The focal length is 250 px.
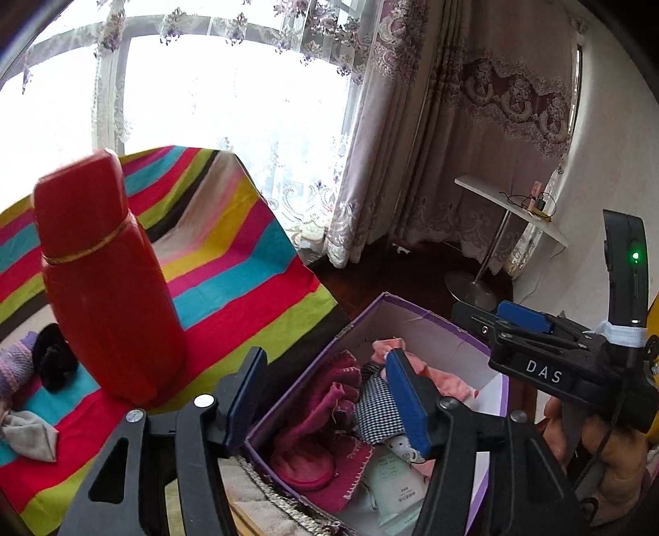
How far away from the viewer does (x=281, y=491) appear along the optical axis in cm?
16.2

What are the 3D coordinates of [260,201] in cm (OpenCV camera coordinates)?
(-10.4, -13.3, 39.1)

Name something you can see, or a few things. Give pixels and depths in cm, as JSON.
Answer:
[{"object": "small black-and-white checked cloth", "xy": [377, 407], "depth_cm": 26.9}, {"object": "striped woven cloth", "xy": [246, 264], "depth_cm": 40.8}, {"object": "glossy red faceted flask", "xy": [107, 288], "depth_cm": 13.6}]

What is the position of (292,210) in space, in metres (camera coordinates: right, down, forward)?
(-0.153, -0.343, 1.153)

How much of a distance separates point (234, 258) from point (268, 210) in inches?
3.93

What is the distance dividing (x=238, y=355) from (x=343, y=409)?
133 mm

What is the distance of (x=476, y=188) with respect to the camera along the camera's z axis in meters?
1.008

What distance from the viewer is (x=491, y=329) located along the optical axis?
0.420 ft

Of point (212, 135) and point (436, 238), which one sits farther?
point (436, 238)

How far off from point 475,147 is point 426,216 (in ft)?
1.989

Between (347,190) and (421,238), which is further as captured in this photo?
(421,238)

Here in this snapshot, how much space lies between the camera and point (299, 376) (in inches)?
10.49

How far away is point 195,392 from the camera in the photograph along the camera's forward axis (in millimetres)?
223

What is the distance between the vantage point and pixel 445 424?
65mm

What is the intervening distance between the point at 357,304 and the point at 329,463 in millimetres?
1076

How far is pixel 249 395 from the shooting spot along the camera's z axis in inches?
3.44

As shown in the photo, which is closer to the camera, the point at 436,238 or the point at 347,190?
the point at 347,190

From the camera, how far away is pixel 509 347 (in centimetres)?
10.0
